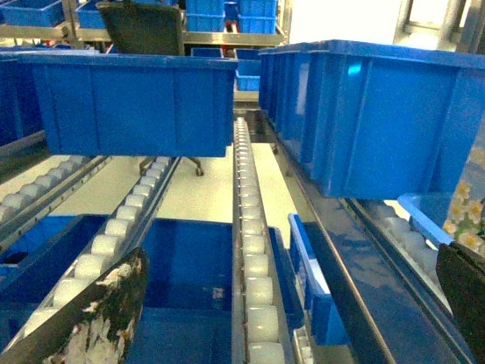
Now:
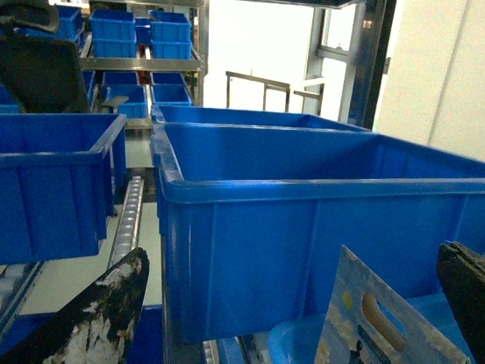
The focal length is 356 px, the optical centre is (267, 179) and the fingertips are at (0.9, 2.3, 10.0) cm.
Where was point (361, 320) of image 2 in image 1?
out of view
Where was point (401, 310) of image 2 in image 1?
out of view
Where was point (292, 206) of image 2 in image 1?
[434, 75]
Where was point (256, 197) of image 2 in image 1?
[408, 57]
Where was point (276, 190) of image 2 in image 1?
[425, 53]
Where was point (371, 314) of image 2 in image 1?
out of view
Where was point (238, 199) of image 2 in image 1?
[391, 57]
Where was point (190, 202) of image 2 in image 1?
[352, 53]
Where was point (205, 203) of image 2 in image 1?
[363, 57]
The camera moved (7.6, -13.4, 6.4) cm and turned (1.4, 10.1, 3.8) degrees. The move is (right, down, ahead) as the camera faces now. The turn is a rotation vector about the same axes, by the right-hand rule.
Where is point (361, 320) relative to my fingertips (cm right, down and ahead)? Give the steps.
In image 1: out of view, so can't triangulate
Depth ~ 24.9 cm
Right of the camera ~ 6.7 cm
Down from the camera ~ 10.0 cm
Offset = (right, down, depth) - fingertips = (6.7, 10.0, 24.9) - (0.9, 2.3, 10.0) = (5.8, 7.7, 14.9) cm
Between the fingers? no
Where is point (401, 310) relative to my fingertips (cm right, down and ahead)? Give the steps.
In image 1: out of view, so can't triangulate
Depth ~ 21.1 cm
Right of the camera = (x - centre x) * depth / focal length = (401 - 267) * 21.1 / 356 = 7.9 cm
Down from the camera = (y - centre y) * depth / focal length = (310 - 179) * 21.1 / 356 = 7.8 cm
Offset = (right, down, depth) - fingertips = (7.9, 7.8, 21.1) - (0.9, 2.3, 10.0) = (7.0, 5.5, 11.1) cm
Between the fingers? no
